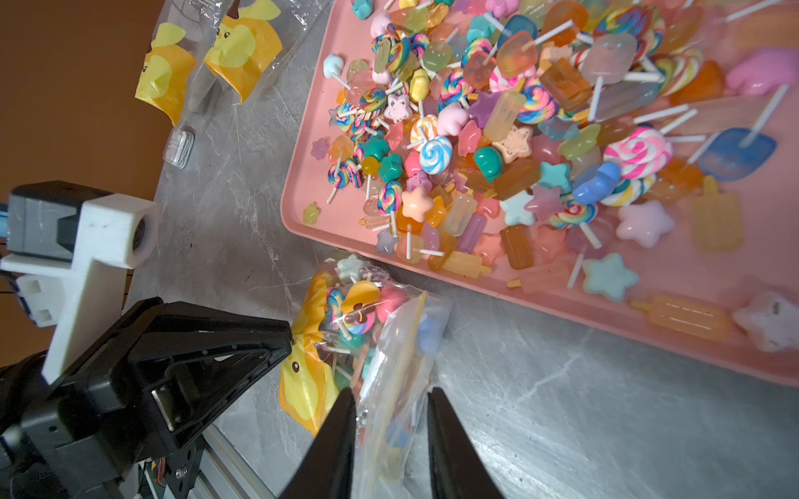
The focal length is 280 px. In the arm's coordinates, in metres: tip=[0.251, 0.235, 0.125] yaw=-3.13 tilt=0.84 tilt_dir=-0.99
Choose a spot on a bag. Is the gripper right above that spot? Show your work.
Bag: at (350, 311)
Going straight down, the gripper lands at: (480, 356)
Error right in the picture ~ -0.073 m
Error up in the picture ~ 0.028 m
Picture right, in the arm's axes = (cos(yaw), sin(yaw)) = (cos(-3.13), sin(-3.13)) = (-1.000, -0.012)
Picture up, in the arm's axes = (-sin(yaw), cos(yaw)) = (0.012, -1.000)
Move = error right * picture right + error up * picture up = -0.073 * (-1.000, -0.012) + 0.028 * (0.012, -1.000) = (0.073, -0.027) m
Target = tip + move = (0.251, 0.235) + (0.073, -0.027) = (0.324, 0.208) m
Distance to move = sqrt(0.073**2 + (-0.027)**2) = 0.078 m
Lined up (within 0.02 m)? 0.078 >= 0.02, so no
